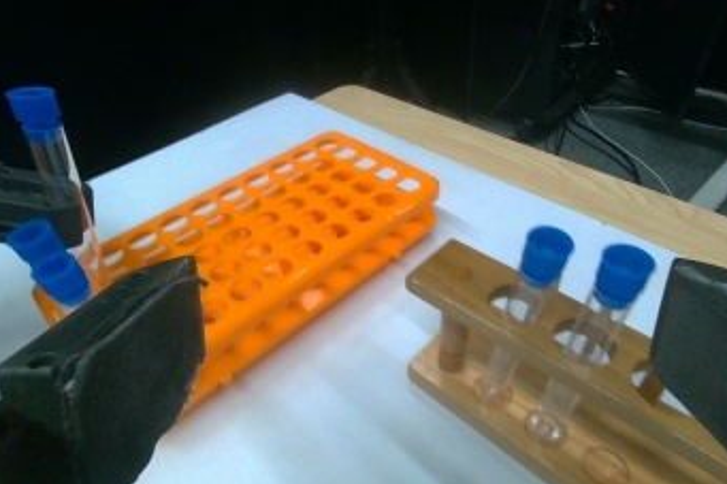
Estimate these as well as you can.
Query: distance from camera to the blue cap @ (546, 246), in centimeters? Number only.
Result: 16.1
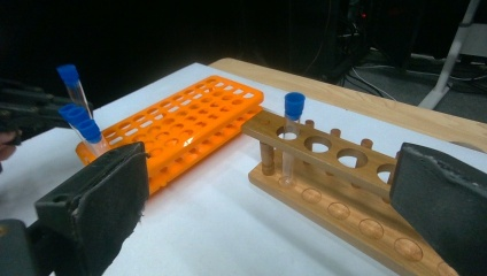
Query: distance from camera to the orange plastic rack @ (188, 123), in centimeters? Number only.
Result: 33.0
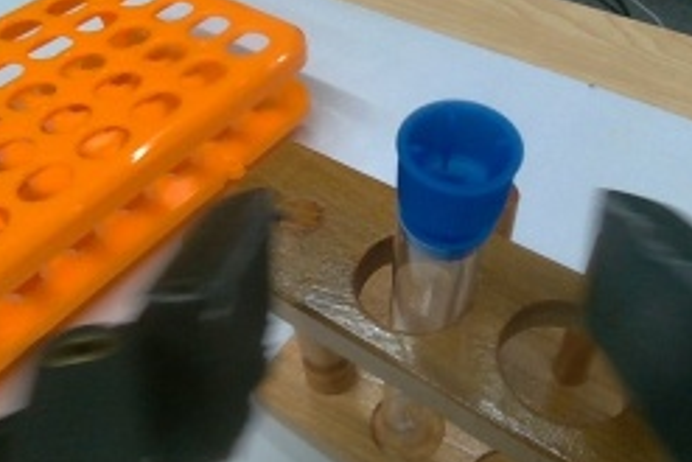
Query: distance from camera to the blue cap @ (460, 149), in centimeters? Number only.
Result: 8.2
